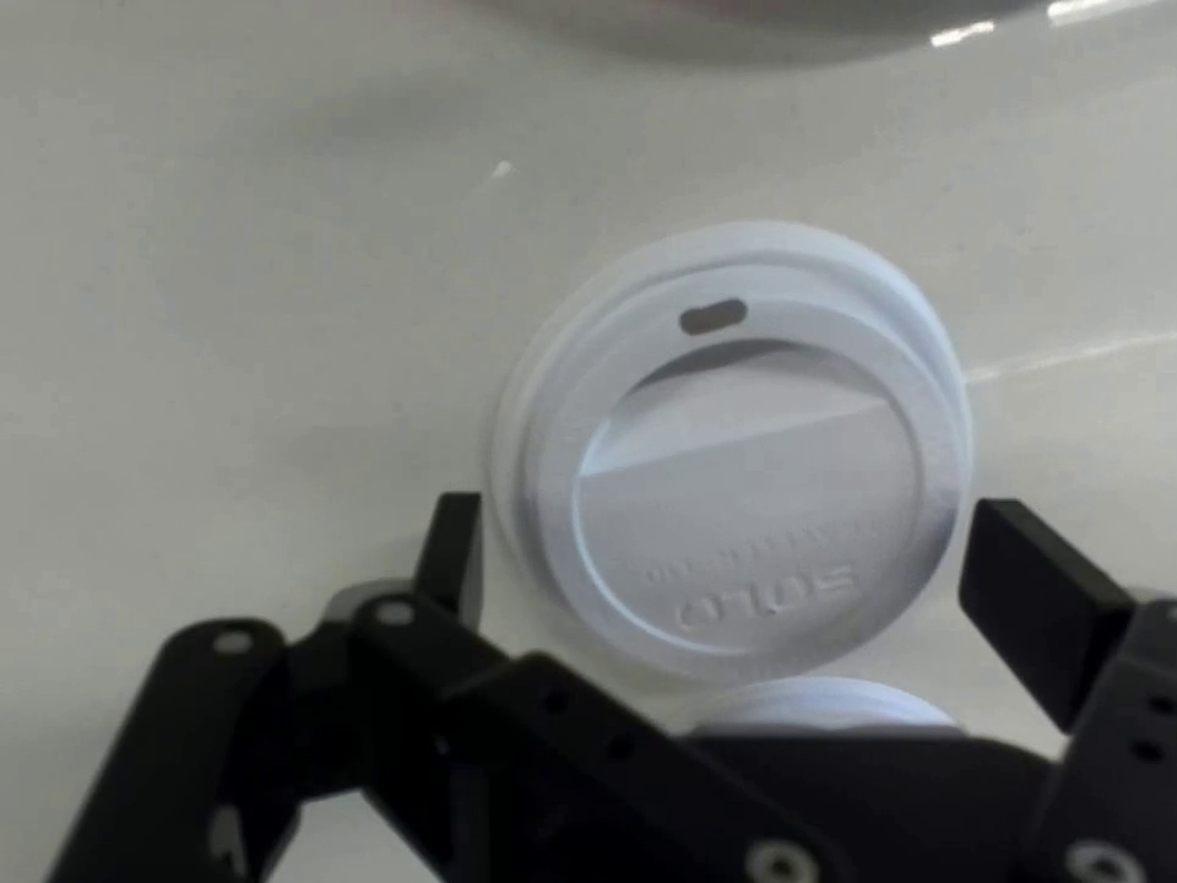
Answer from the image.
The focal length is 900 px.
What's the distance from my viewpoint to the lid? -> 0.164m
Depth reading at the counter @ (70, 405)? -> 0.173m
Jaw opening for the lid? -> 0.089m
